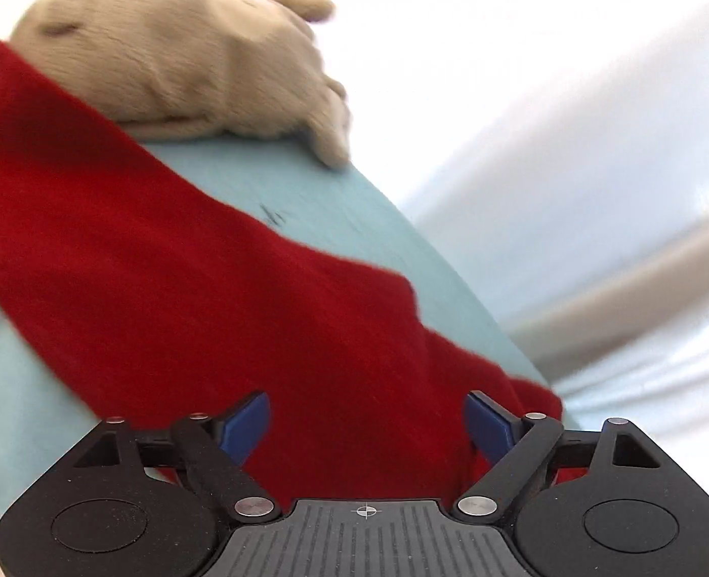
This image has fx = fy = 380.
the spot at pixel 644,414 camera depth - 38.1 centimeters
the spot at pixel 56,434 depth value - 11.9 centimeters
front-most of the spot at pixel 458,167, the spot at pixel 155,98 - the spot at pixel 155,98
